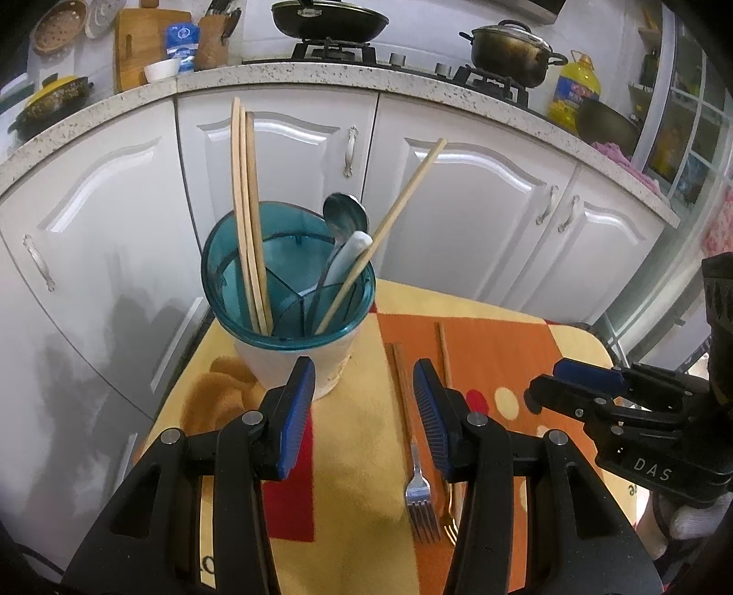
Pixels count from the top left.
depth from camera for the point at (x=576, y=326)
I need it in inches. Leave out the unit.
29.7
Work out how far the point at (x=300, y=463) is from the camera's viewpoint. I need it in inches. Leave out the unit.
8.1
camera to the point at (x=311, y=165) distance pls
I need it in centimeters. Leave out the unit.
53.1
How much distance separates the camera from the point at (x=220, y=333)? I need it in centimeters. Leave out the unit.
28.5
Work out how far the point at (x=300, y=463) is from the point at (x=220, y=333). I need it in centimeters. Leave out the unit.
16.7
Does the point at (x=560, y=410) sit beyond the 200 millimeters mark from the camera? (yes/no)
no
